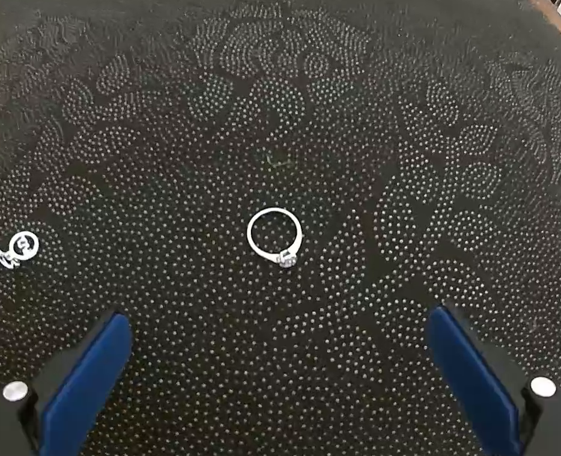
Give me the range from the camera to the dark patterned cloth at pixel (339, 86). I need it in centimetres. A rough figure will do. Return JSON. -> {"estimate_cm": 16}
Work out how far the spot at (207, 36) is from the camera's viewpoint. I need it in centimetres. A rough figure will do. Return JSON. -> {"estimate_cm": 17}
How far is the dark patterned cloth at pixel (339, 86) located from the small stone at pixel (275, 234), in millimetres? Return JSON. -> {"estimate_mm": 79}
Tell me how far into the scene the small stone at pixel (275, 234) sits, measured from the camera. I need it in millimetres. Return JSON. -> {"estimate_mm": 131}
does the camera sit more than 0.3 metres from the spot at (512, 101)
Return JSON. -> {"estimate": false}
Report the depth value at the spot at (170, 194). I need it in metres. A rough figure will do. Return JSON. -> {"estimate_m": 0.14}
